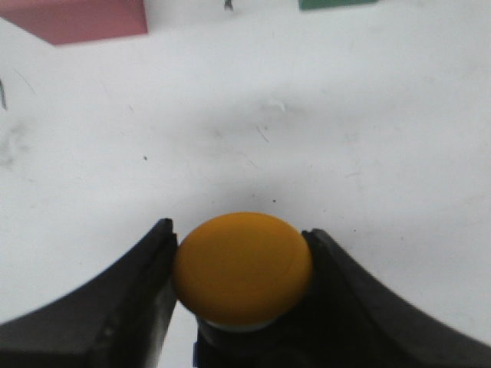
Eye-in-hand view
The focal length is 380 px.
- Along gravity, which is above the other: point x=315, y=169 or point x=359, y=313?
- Point x=359, y=313.
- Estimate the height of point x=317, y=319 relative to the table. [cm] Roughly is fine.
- 14 cm.
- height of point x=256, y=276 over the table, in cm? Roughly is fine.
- 15 cm.
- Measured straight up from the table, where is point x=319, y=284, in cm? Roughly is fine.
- 14 cm.
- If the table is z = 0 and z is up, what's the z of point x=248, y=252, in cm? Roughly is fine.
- 14 cm.
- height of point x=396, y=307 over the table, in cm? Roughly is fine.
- 16 cm.
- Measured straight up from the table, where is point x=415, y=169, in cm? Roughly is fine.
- 0 cm.
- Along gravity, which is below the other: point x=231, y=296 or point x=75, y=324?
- Point x=231, y=296.
